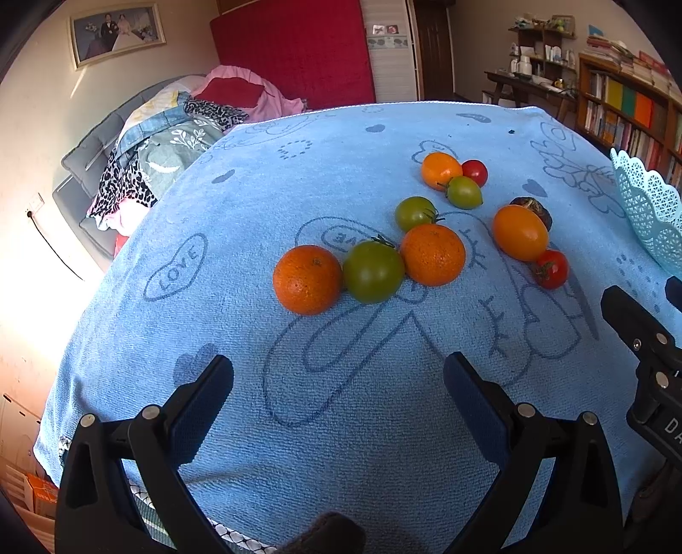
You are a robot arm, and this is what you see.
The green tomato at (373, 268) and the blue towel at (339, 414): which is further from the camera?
green tomato
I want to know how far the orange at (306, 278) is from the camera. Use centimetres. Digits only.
13.1
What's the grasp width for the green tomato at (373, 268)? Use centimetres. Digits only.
3.3
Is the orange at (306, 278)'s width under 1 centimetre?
no
